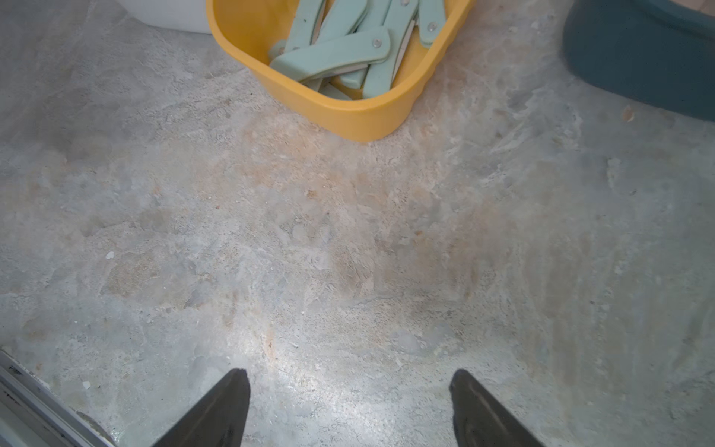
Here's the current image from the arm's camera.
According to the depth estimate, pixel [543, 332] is 18 cm from the camera.
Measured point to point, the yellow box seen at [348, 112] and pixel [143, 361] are 26 cm apart.
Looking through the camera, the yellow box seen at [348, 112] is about 15 cm away.
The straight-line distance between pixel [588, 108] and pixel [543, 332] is 16 cm.
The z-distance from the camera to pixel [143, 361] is 23 cm.
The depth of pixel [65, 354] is 24 cm.
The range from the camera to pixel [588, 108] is 19 cm.
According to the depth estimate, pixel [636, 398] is 16 cm from the camera.
